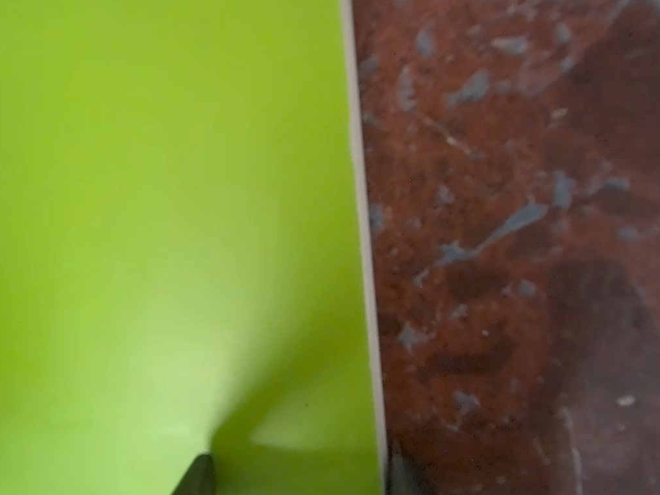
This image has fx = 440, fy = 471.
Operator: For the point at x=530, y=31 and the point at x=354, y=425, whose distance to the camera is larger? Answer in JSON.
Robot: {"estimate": "point at x=354, y=425"}
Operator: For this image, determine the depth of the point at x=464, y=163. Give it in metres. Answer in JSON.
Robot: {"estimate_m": 0.078}
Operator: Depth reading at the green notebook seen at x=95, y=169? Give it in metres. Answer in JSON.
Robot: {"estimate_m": 0.087}
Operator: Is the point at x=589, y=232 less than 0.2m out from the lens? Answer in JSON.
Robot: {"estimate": true}
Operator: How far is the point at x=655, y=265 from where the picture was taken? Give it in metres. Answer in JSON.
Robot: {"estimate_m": 0.076}
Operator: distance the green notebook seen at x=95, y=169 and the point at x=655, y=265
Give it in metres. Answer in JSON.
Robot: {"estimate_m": 0.105}
